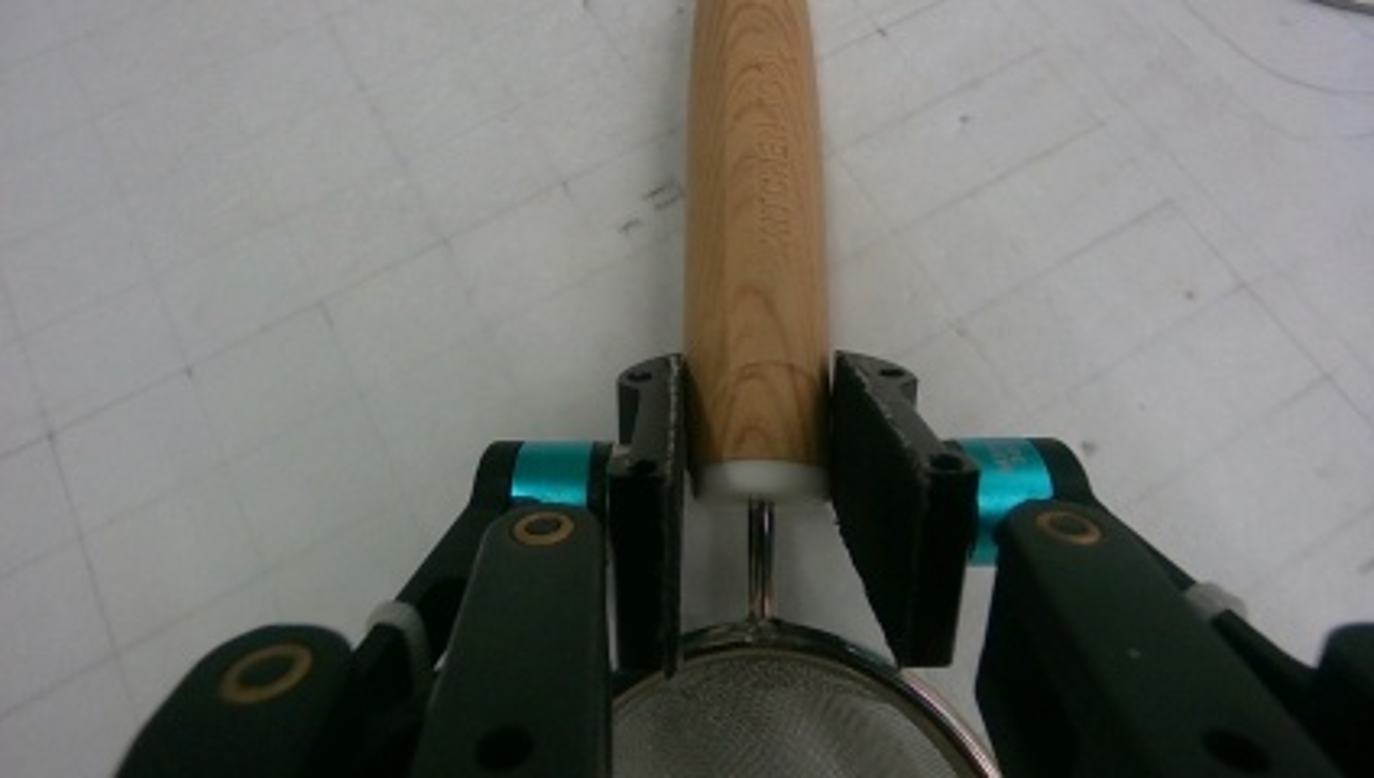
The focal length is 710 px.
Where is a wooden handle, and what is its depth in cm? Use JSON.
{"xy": [756, 218], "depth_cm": 9.5}
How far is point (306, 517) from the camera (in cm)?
11.4
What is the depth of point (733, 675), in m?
0.091
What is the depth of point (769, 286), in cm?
9.2
